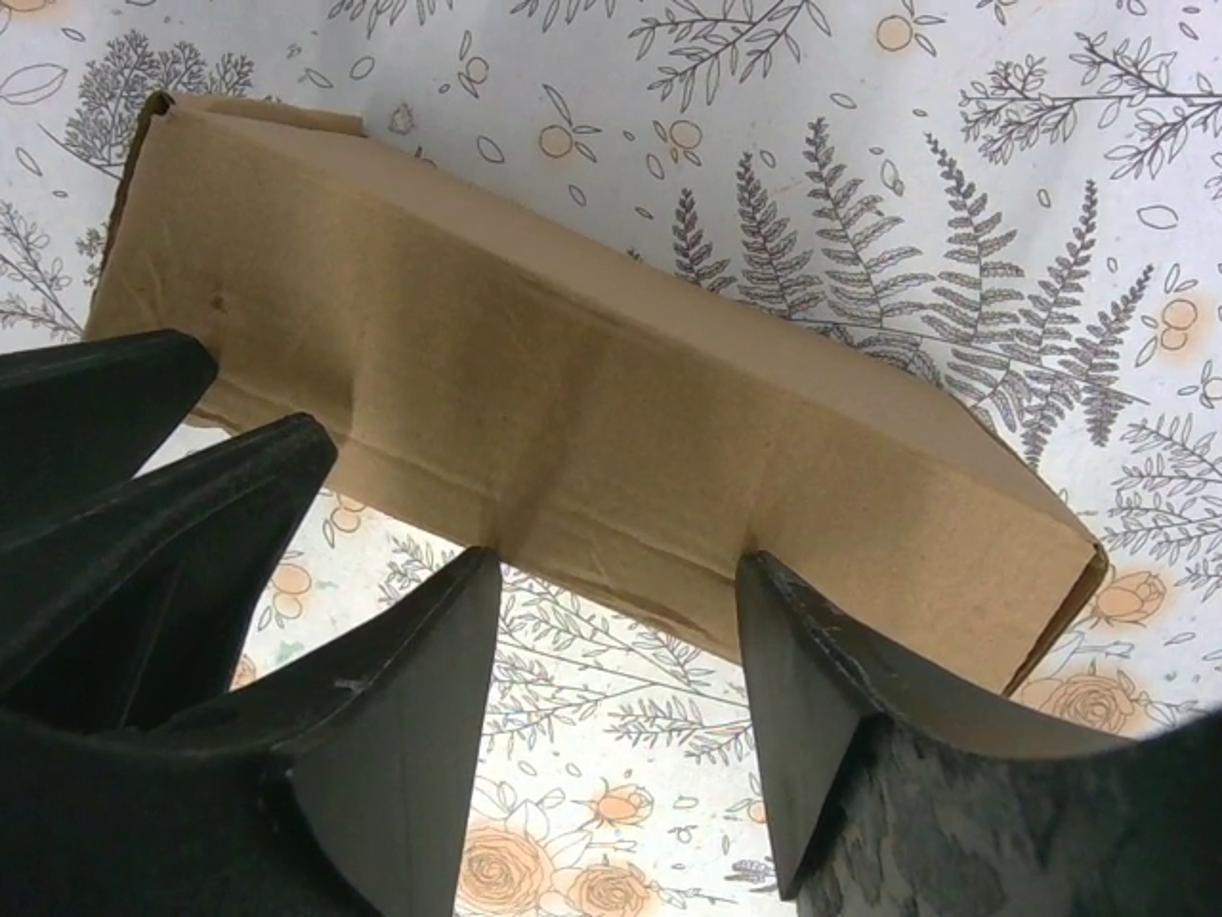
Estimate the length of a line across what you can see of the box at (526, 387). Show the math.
Actual size: about 18.1 cm
Opposite edges: (118, 198), (1055, 633)
Size in pixels = sqrt((1055 - 118)^2 + (633 - 198)^2) = 1033 px
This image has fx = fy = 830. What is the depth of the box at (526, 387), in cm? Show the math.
Depth = focal length * actual size / size in pixels = 830 * 18.1 / 1033 = 14.5 cm
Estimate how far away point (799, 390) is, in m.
0.145
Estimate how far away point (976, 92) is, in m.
0.205
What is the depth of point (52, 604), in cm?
8.4
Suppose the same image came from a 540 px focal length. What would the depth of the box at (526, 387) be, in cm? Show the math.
Depth = focal length * actual size / size in pixels = 540 * 18.1 / 1033 = 9.5 cm
